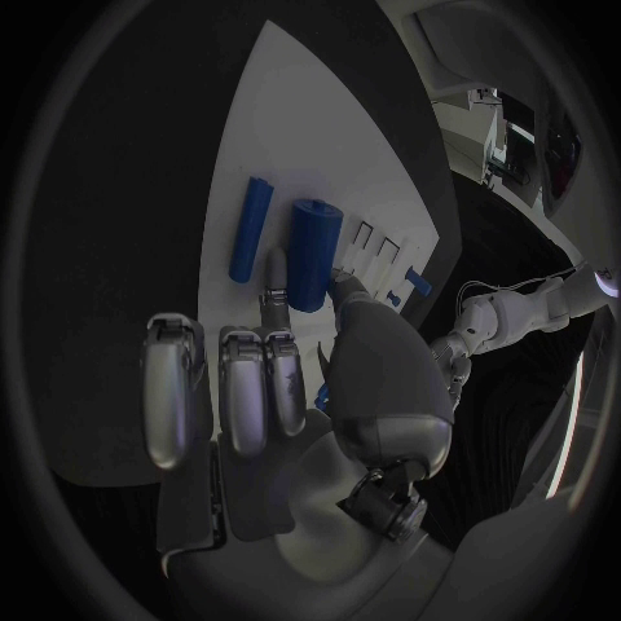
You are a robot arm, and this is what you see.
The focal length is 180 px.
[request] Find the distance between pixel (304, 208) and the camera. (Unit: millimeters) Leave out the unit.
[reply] 99
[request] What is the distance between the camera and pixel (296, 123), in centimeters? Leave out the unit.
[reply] 8.3
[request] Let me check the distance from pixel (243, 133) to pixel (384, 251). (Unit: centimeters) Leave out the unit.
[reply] 15.2
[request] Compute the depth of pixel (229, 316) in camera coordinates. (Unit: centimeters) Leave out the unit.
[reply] 12.7
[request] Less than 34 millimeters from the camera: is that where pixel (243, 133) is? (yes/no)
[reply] no
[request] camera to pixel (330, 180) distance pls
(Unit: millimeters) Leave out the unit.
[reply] 115
